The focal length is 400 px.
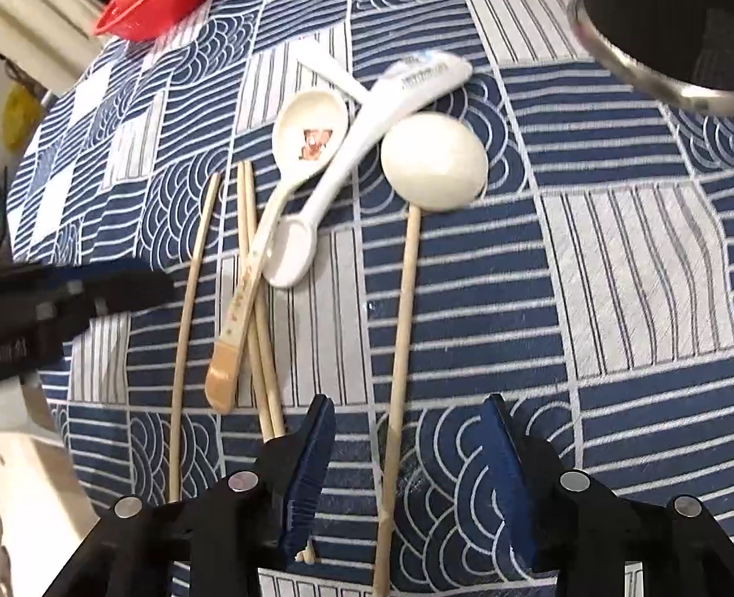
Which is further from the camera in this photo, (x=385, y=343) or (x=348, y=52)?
(x=348, y=52)

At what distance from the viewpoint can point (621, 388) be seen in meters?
0.117

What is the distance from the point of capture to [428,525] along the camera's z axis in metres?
0.128

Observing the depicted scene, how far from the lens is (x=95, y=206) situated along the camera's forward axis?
0.256 meters

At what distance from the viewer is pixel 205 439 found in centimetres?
17.0

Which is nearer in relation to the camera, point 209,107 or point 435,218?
point 435,218

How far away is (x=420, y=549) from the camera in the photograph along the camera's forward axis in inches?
4.99

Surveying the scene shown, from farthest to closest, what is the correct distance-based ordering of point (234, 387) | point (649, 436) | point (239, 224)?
point (239, 224), point (234, 387), point (649, 436)

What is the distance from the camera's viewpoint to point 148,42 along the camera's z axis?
31.8 centimetres

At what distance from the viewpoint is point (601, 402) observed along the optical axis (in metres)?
0.118

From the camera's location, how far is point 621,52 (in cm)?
13.4

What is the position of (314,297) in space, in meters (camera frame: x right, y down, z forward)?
(-0.022, -0.001, 0.167)

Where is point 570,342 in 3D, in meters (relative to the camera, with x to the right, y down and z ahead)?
(0.071, 0.015, 0.127)

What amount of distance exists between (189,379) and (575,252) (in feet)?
0.591

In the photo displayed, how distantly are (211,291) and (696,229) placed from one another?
218 mm

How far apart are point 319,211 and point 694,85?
18.5 cm

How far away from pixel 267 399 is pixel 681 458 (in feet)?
0.537

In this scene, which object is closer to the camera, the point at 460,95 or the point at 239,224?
the point at 460,95

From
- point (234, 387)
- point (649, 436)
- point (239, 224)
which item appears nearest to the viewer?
point (649, 436)

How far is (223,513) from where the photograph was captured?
0.067m

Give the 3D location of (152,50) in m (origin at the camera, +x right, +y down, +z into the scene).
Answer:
(-0.222, -0.248, 0.305)

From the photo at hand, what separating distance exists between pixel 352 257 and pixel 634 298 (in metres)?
0.112

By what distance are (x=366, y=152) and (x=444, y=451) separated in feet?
0.406
